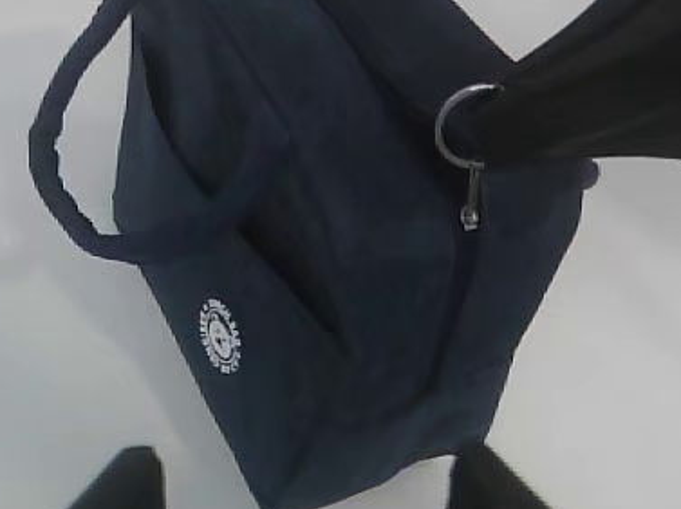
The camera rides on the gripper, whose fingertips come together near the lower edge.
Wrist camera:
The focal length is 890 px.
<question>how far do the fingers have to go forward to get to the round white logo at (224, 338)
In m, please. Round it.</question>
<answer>0.25 m.</answer>
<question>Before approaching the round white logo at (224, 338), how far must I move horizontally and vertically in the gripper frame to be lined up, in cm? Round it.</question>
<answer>3 cm to the left, then 9 cm down.</answer>
